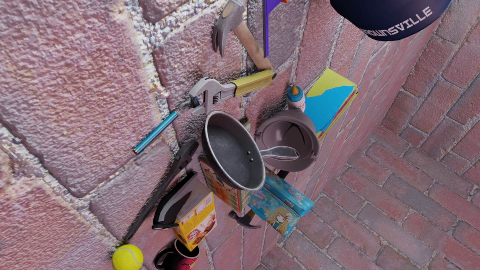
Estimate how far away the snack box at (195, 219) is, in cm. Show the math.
Endpoints: (212, 192), (183, 244)
True size: about 15.7 cm
Size in pixels = sqrt((212 - 183)^2 + (244 - 192)^2) = 60 px
Focal length: about 340 px
Depth = focal length * true size / size in pixels = 340 * 15.7 / 60 = 89.0 cm
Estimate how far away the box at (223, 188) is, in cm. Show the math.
Endpoints: (198, 160), (249, 201)
True size: about 16.3 cm
Size in pixels = sqrt((249 - 198)^2 + (201 - 160)^2) = 65 px
Depth = focal length * true size / size in pixels = 340 * 16.3 / 65 = 85.3 cm
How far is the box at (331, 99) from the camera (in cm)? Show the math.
Endpoints: (356, 84), (316, 134)
True size: about 20.8 cm
Size in pixels = sqrt((356 - 316)^2 + (134 - 84)^2) = 64 px
Depth = focal length * true size / size in pixels = 340 * 20.8 / 64 = 110.5 cm
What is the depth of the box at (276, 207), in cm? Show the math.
Endpoints: (265, 170), (312, 206)
True size: about 18.8 cm
Size in pixels = sqrt((312 - 265)^2 + (206 - 170)^2) = 59 px
Depth = focal length * true size / size in pixels = 340 * 18.8 / 59 = 108.3 cm
